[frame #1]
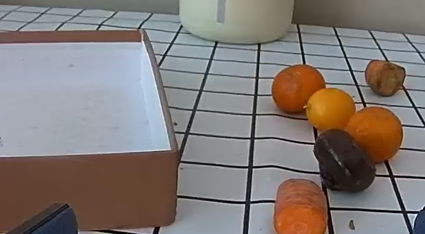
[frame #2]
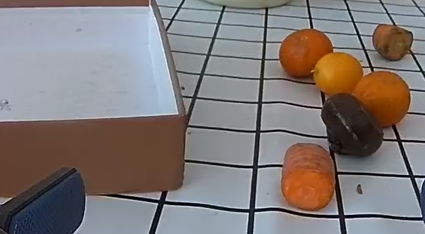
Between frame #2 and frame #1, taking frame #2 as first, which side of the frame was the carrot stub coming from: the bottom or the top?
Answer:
The top
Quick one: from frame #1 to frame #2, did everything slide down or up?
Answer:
Up
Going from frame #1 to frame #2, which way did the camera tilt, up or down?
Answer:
Down
